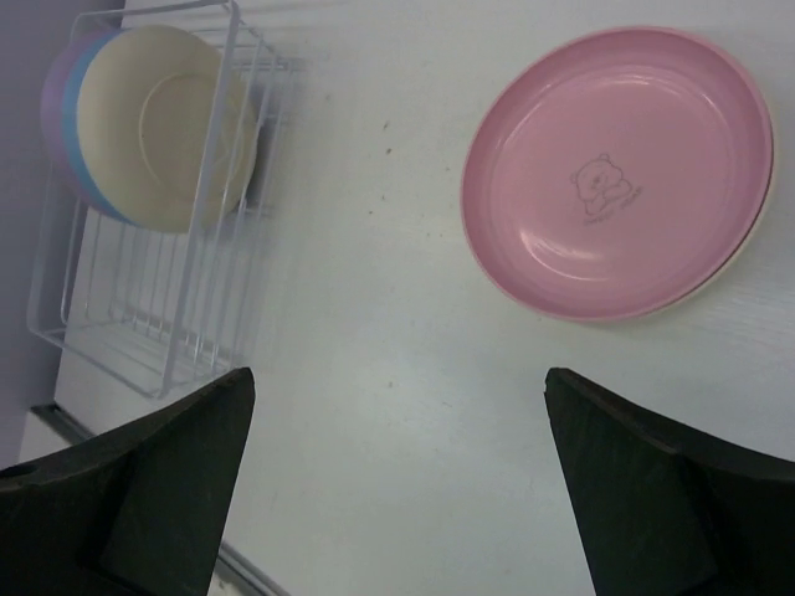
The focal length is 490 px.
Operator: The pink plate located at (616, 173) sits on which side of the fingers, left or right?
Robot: right
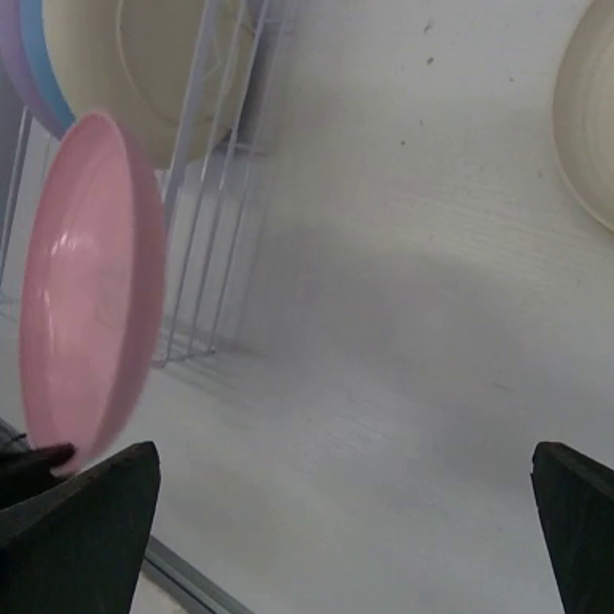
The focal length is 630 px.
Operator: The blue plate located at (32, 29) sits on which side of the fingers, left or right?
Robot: left
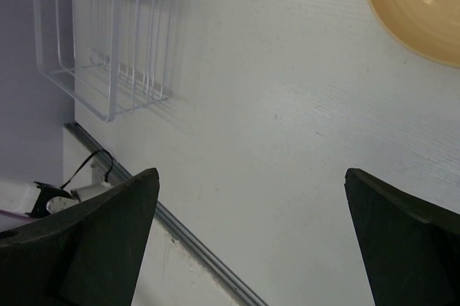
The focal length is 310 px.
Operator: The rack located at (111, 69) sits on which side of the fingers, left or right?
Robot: left
